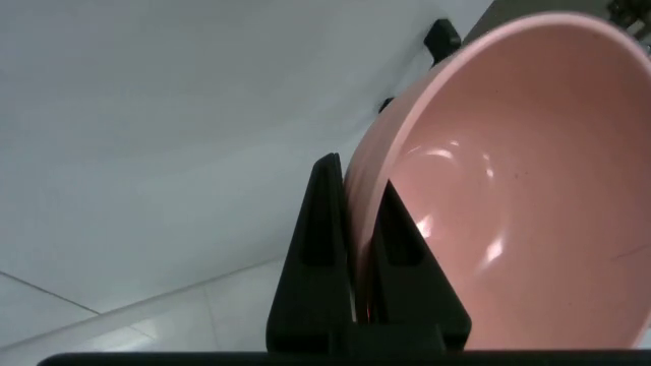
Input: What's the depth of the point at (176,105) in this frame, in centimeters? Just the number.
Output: 17.5
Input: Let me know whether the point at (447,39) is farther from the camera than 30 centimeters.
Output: No
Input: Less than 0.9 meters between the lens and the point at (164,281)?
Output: Yes
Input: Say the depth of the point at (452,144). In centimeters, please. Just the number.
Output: 15.5
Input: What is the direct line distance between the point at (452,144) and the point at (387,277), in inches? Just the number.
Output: 4.0
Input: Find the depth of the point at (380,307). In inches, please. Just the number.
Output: 2.8
